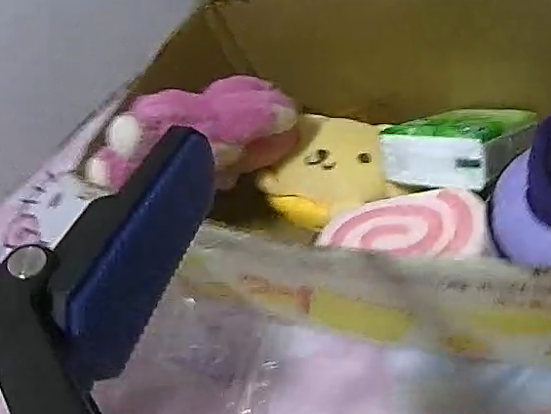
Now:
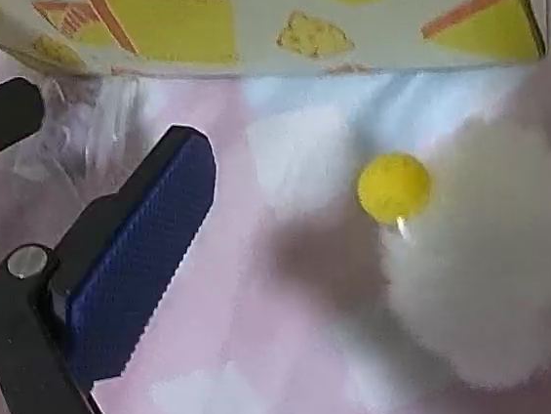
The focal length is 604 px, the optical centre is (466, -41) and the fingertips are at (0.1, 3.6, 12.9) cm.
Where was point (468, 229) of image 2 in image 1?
out of view
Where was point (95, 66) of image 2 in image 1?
[256, 310]
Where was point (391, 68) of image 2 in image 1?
[511, 362]
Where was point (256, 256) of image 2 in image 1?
out of view
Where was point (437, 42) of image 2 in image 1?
out of view
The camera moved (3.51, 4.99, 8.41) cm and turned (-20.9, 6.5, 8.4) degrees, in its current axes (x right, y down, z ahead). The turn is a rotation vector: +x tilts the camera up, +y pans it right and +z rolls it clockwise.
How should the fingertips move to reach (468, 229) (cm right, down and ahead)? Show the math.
Same point in image 1: out of view, so can't triangulate
Depth ≈ 11.0 cm
Right of the camera ≈ 0.0 cm
Down from the camera ≈ 5.3 cm
Offset = (right, down, depth) − fingertips = (0.0, 5.3, 11.0) − (0.1, 3.6, 12.9) = (-0.1, 1.7, -1.9) cm
Would closing now pinch that exact spot? maybe
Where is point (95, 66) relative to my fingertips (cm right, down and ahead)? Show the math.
Same point in image 1: (256, 310)
Lens distortion: too large to triangulate
Depth ≈ 21.3 cm
Right of the camera ≈ -15.4 cm
Down from the camera ≈ 4.5 cm
Offset = (right, down, depth) − fingertips = (-15.4, 4.5, 21.3) − (0.1, 3.6, 12.9) = (-15.5, 0.9, 8.4) cm
Would closing now pinch that exact spot? no
